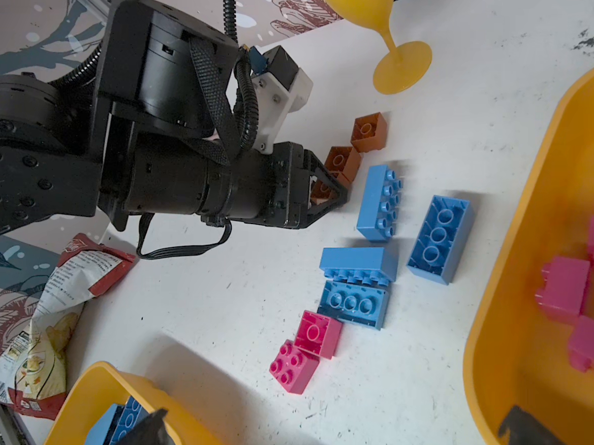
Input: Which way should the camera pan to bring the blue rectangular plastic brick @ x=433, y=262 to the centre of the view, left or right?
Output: right
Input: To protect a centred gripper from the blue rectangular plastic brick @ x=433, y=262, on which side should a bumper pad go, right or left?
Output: right
